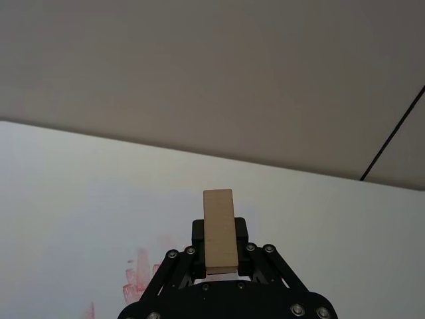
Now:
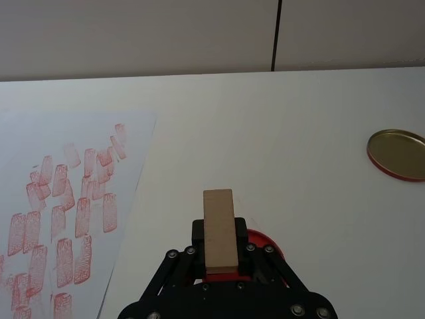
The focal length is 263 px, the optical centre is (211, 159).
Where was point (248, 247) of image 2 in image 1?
on the gripper
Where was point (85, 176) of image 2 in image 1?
hidden
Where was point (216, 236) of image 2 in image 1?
moved
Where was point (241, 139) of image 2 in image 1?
[363, 276]
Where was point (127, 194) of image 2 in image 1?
out of view
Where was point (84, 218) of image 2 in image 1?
out of view
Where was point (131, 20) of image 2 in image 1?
[248, 110]
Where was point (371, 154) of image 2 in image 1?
out of view
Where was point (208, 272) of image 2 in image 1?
moved
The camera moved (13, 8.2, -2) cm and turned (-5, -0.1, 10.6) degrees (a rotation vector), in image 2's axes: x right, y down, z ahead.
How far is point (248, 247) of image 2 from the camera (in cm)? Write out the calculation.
Same point in image 1: it moves with the camera, so can't triangulate
Depth by eye: about 14.7 cm
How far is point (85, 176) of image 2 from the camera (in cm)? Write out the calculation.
Same point in image 1: hidden, so can't triangulate
Depth by eye: about 25.6 cm
